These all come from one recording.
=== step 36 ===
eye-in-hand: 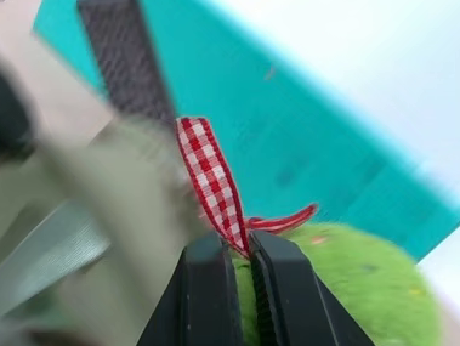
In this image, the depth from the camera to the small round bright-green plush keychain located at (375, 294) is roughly 11.1 centimetres.
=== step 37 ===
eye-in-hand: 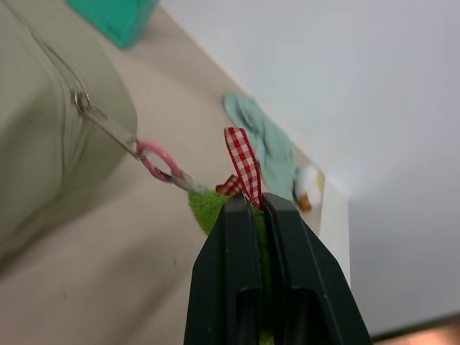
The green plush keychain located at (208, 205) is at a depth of 10.3 centimetres.
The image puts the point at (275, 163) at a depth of 52.8 centimetres.
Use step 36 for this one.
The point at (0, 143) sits 17.3 centimetres from the camera.
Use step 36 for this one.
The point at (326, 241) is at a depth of 12.2 centimetres.
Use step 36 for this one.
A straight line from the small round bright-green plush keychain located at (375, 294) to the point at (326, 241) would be 1.8 centimetres long.
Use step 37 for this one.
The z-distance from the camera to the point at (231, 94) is 57.9 centimetres.
